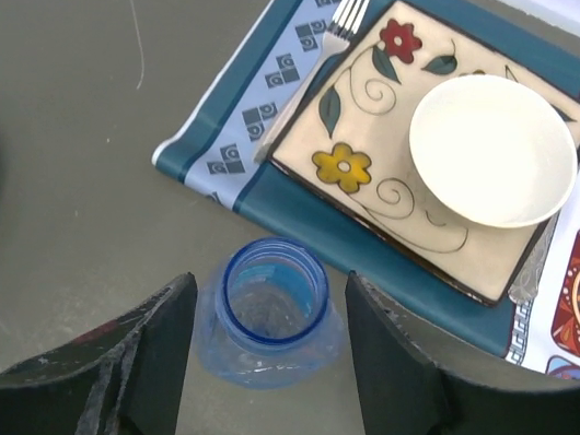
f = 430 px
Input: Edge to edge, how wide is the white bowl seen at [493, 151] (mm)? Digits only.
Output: 115
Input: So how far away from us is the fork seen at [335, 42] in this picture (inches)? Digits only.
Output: 15.6
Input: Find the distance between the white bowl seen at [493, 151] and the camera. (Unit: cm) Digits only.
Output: 30.0
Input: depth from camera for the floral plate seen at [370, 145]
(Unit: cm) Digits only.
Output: 35.9
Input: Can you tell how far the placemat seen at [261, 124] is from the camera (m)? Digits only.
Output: 0.372
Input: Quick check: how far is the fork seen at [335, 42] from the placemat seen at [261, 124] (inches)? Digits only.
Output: 4.3
